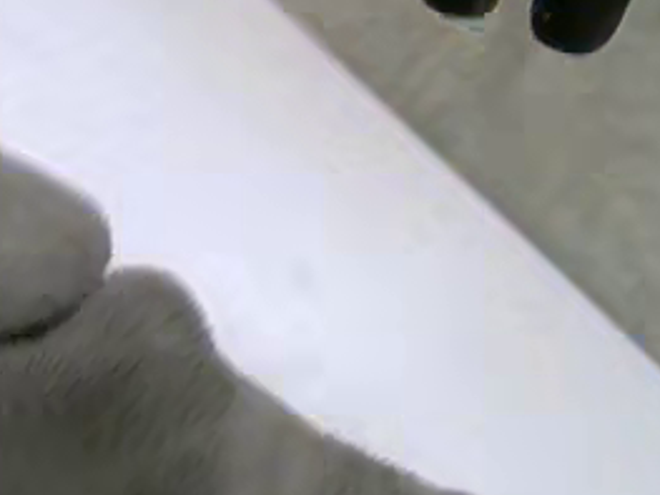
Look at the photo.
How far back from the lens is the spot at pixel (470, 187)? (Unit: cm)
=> 67.5
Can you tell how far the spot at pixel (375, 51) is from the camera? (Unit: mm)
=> 703
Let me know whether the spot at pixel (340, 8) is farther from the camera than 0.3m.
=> yes
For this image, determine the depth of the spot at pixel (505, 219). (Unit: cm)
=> 66.6
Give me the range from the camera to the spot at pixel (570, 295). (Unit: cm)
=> 63.1
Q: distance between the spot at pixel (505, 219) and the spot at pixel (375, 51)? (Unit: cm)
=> 14.7
